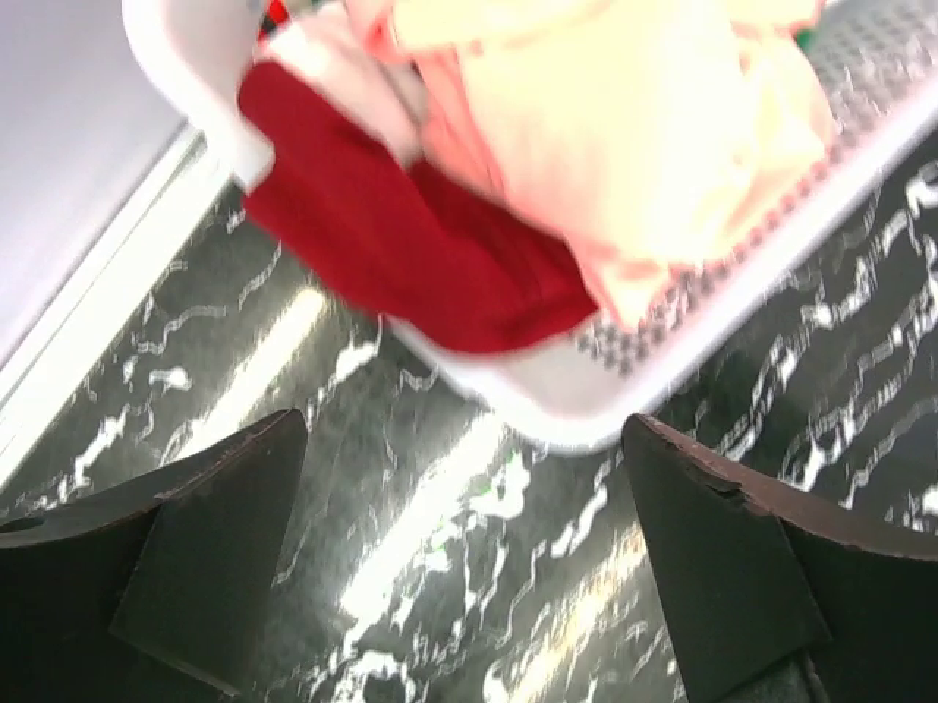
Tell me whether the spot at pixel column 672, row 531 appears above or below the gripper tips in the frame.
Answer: below
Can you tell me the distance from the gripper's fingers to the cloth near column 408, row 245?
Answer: about 0.08 metres
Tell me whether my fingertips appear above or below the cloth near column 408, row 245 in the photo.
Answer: below
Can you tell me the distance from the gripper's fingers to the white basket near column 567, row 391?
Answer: about 0.12 metres
